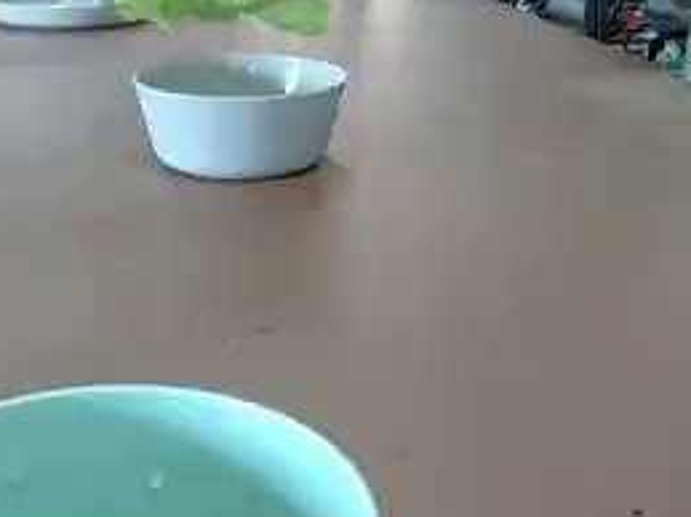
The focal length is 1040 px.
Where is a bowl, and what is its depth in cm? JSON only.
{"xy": [233, 115], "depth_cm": 52.9}
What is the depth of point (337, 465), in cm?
14.4
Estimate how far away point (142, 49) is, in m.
0.916
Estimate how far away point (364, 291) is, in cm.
42.2
